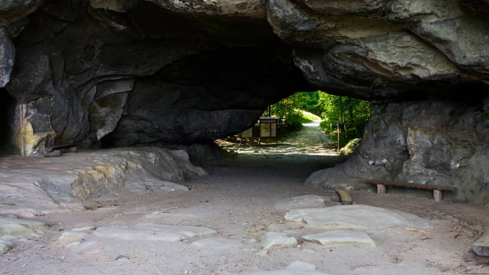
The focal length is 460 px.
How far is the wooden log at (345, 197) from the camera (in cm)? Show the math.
Edge pixels: (340, 188), (348, 204)
Real size ≈ 29.6 cm
Apparent size = √((348 - 340)² + (204 - 188)²) = 18 px
Depth = focal length × real size / apparent size = 460 × 29.6 / 18 = 756.4 cm
